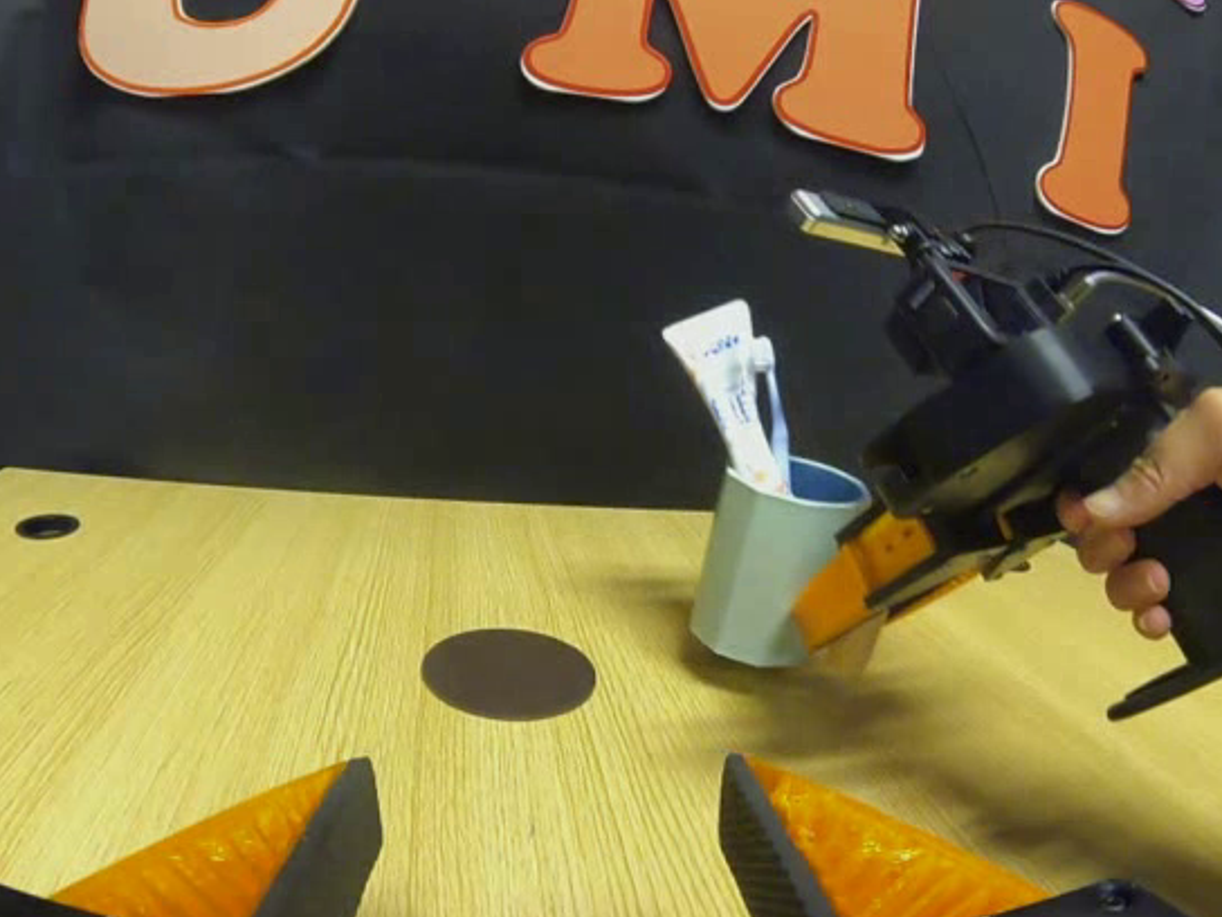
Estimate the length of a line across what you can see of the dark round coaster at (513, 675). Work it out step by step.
Actual size ≈ 9.4 cm
Opposite edges: (423, 675), (594, 675)
Apparent size = 594 - 423 = 171 px
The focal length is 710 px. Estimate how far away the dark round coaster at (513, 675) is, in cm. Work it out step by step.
Distance = focal length * actual size / apparent size = 710 * 9.4 / 171 = 39.0 cm
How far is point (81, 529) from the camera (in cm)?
47.3
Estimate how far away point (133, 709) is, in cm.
28.0
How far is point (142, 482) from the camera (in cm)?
59.2
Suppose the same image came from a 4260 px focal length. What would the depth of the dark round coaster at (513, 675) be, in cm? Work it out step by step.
Distance = focal length * actual size / apparent size = 4260 * 9.4 / 171 = 234.2 cm
